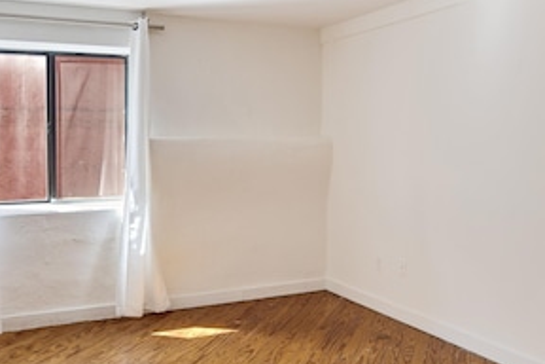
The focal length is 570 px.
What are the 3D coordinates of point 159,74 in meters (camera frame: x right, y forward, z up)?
(-0.89, 4.46, 0.84)

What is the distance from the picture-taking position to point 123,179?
176 inches

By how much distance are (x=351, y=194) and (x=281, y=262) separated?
85 centimetres

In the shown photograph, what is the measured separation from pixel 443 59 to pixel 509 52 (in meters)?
0.53

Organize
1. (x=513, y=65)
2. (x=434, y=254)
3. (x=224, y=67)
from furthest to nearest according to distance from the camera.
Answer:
(x=224, y=67) > (x=434, y=254) > (x=513, y=65)

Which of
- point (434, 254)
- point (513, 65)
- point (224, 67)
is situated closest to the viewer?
point (513, 65)

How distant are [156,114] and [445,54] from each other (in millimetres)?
2191

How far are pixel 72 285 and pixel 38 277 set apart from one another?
0.82 ft

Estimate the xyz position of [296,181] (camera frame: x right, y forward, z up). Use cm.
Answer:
(20, 497, 1)

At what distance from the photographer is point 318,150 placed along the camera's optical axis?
503cm

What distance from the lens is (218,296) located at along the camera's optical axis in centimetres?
470

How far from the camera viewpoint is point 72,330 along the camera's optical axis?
13.2ft

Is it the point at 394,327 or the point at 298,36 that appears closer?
the point at 394,327

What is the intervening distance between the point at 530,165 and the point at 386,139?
1.28 meters

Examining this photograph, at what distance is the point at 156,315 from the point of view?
171 inches

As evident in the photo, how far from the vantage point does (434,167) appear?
394 cm

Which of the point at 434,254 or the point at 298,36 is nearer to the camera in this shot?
the point at 434,254

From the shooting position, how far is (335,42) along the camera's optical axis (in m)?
4.92

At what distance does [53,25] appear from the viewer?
409 centimetres

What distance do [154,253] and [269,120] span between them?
149 centimetres

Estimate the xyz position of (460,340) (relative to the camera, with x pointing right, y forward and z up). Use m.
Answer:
(1.21, 3.74, -1.02)

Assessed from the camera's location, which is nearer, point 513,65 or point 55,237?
point 513,65

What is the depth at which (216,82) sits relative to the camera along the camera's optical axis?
466 cm
